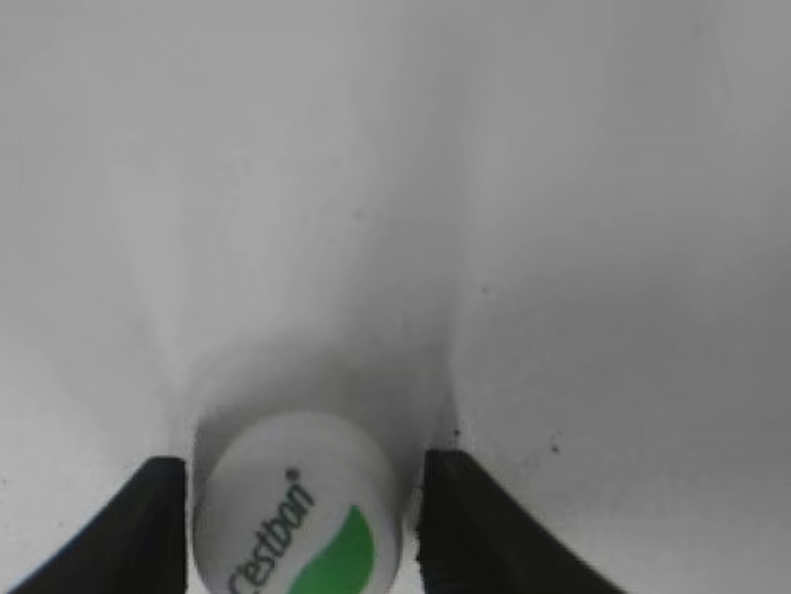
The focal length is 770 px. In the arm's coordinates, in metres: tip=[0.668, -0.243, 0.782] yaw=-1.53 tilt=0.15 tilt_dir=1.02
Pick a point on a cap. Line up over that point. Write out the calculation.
Cap: at (296, 542)
Where the gripper would land: (306, 512)
Gap right in the picture ≈ 0.000 m
Gap up in the picture ≈ 0.004 m
Picture right, in the arm's axes = (cos(yaw), sin(yaw)) = (cos(-1.53), sin(-1.53)) = (0.041, -0.999)
Picture up, in the arm's axes = (-sin(yaw), cos(yaw)) = (0.999, 0.041)
Move = gap right × picture right + gap up × picture up = 0.000 × (0.041, -0.999) + 0.004 × (0.999, 0.041) = (0.004, 0.000) m
Goal = tip + move = (0.668, -0.243) + (0.004, 0.000) = (0.672, -0.243) m
Length of the move = √(0.004² + 0.000²) = 0.004 m
Lined up before moving (within 0.02 m)? 0.004 < 0.02, so yes
